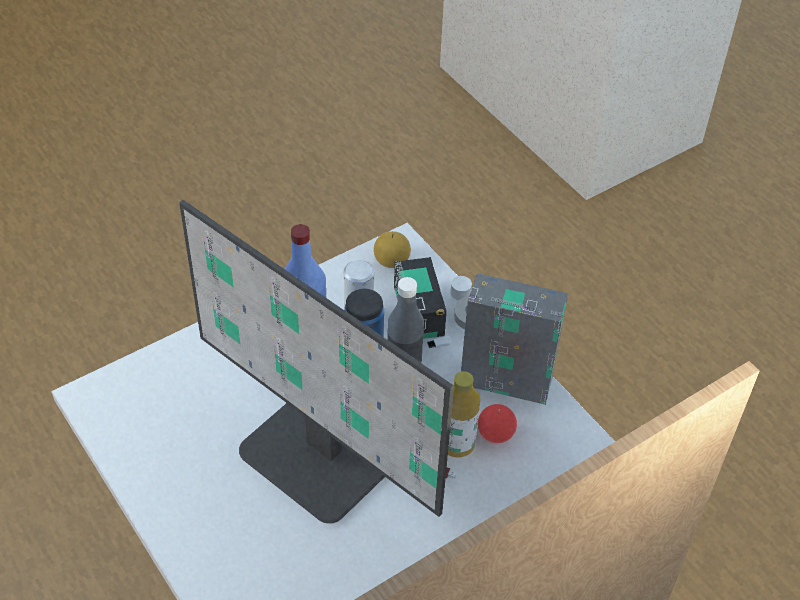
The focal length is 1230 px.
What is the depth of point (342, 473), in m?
2.000
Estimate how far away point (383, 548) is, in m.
1.923
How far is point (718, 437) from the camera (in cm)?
175.2
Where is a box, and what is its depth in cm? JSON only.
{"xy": [425, 293], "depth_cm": 217.8}
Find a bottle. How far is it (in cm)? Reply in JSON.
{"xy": [407, 320], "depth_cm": 201.3}
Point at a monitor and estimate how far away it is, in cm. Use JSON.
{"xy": [318, 381], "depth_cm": 185.2}
